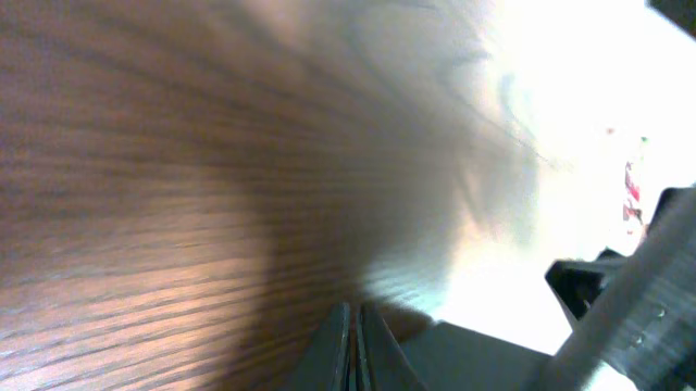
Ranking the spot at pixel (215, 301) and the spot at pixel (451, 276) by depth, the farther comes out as the spot at pixel (451, 276).
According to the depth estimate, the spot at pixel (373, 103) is 20.6 centimeters from the camera.
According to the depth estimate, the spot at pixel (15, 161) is 9.1 centimeters from the camera.
